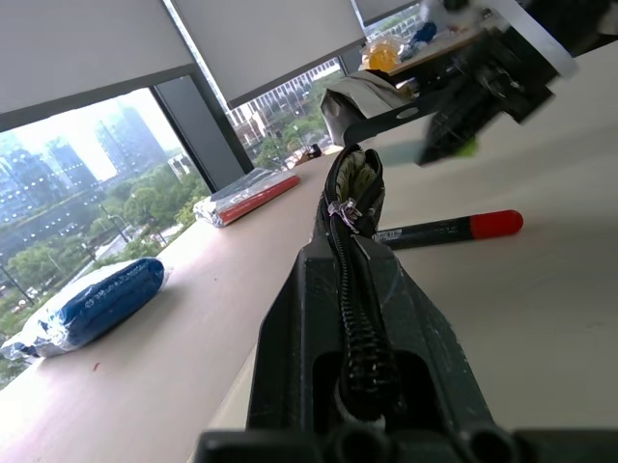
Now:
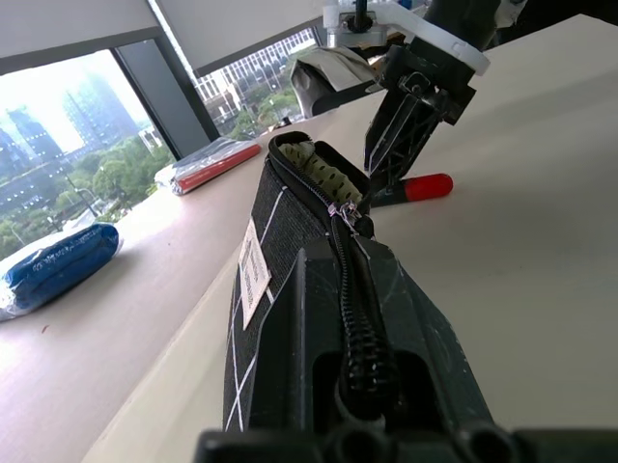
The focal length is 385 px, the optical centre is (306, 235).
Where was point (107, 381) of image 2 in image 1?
[172, 429]
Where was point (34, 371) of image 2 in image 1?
[92, 413]
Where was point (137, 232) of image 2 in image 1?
[180, 266]
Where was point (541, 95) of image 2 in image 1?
[600, 124]
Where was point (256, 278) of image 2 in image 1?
hidden
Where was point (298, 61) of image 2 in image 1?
[328, 90]
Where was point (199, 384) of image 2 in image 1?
hidden
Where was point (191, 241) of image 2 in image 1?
[239, 276]
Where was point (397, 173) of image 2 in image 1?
moved
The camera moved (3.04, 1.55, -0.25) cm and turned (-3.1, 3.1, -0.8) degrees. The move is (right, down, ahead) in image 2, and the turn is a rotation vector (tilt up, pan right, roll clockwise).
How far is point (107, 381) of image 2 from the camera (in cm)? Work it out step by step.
Same point in image 1: (172, 429)
Lens distortion: small
Corrected for the turn = (172, 429) rotated by (3.1, -3.1, 0.8) degrees = (149, 405)
Parallax in x = 149 − 107 = 42 px
Pixels from centre = 149 − 306 = -157 px
Depth = (focal length × move right − pixels from centre × move ahead) ÷ parallax = (385 × 3.04 − (-157) × (-0.25)) ÷ 42 = (1170.4 − 39.25) ÷ 42 = 1131.15 ÷ 42 = 26.9 cm
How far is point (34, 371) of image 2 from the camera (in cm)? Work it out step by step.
Same point in image 1: (92, 413)
Lens distortion: small
Corrected for the turn = (92, 413) rotated by (3.1, -3.1, 0.8) degrees = (67, 390)
Parallax in x = 67 − 34 = 33 px
Pixels from centre = 67 − 306 = -239 px
Depth = (focal length × move right − pixels from centre × move ahead) ÷ parallax = (385 × 3.04 − (-239) × (-0.25)) ÷ 33 = (1170.4 − 59.75) ÷ 33 = 1110.65 ÷ 33 = 33.7 cm
